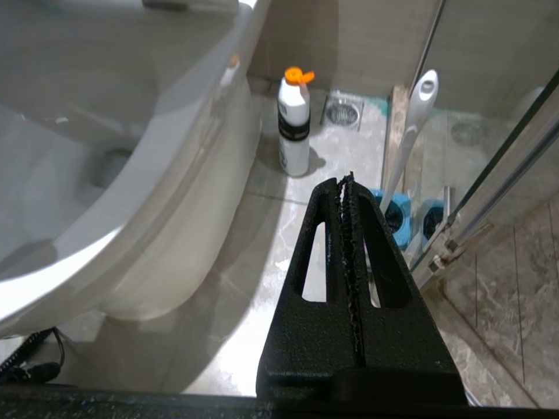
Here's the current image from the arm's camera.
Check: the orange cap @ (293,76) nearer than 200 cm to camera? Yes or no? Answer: Yes
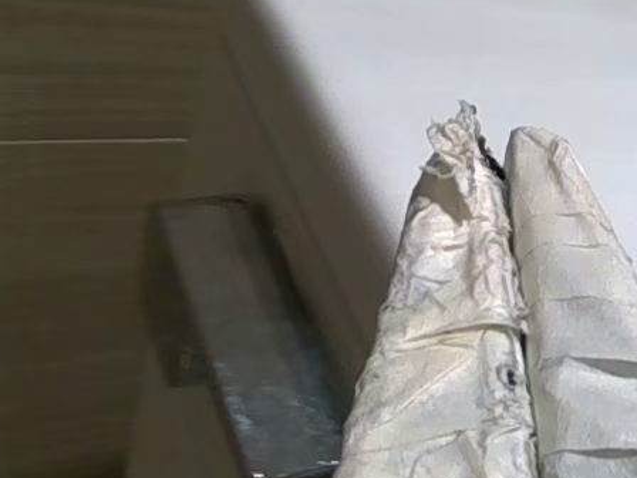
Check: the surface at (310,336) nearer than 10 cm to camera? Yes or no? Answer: No
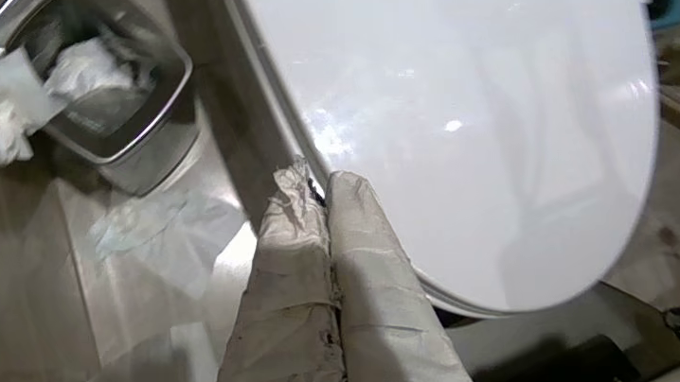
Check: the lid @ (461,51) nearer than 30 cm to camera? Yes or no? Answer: No
